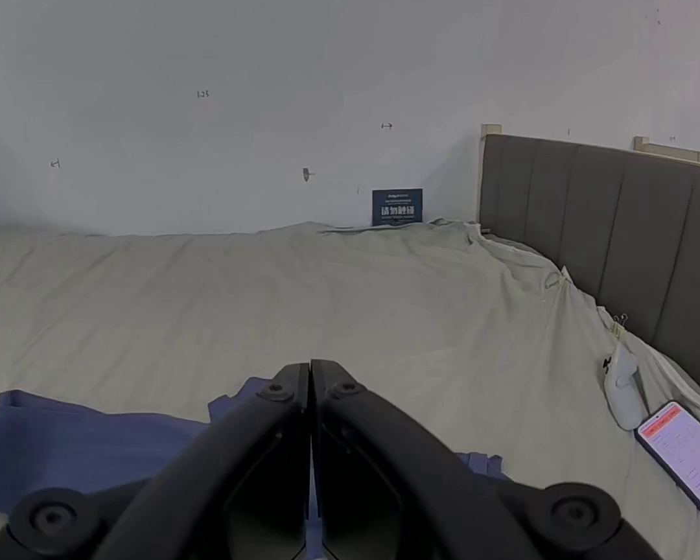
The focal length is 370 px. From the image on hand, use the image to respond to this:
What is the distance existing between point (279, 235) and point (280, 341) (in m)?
0.580

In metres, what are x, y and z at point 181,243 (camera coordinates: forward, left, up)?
(1.022, 0.501, 0.096)

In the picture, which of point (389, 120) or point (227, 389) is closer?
point (227, 389)

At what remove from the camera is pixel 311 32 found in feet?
3.191

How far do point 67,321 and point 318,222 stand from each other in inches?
33.08

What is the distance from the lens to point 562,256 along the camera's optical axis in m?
0.706

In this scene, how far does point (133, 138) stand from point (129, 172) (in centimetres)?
12.4

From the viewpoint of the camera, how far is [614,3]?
0.973 m

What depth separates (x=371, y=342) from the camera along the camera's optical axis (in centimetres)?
57.9

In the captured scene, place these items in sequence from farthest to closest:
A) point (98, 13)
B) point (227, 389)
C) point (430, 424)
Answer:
point (98, 13)
point (227, 389)
point (430, 424)

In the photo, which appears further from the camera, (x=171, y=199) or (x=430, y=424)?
(x=171, y=199)

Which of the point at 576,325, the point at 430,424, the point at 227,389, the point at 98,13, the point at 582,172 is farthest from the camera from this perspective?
the point at 98,13

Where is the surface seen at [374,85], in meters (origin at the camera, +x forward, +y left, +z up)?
(1.065, -0.088, 0.617)

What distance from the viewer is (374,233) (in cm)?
111.2

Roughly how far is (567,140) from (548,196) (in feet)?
2.257

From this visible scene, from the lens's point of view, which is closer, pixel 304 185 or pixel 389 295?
pixel 389 295

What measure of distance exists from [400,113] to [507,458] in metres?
1.049

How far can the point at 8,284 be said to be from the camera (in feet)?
2.142

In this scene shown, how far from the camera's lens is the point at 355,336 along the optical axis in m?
0.596

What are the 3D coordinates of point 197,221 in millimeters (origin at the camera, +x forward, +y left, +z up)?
(1185, 525, 188)

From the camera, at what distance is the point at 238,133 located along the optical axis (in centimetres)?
108.4

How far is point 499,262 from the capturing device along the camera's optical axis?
2.560 feet

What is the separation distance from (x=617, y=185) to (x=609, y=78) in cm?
105.3
